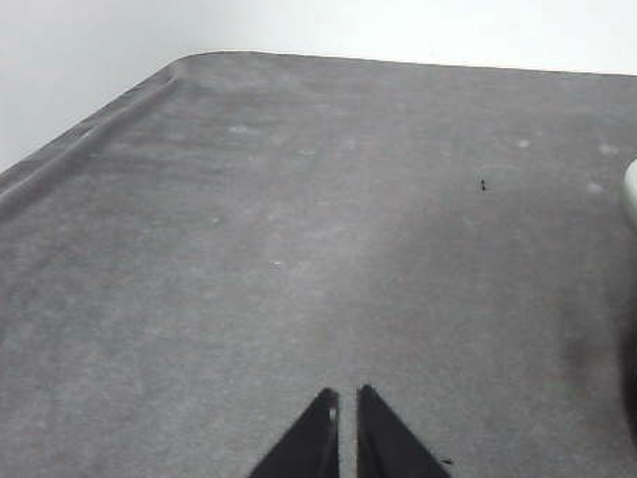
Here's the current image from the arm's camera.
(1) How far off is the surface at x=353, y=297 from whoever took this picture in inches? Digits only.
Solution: 14.0
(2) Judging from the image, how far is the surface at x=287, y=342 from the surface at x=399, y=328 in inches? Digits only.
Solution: 2.3
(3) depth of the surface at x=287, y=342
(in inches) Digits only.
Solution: 12.8
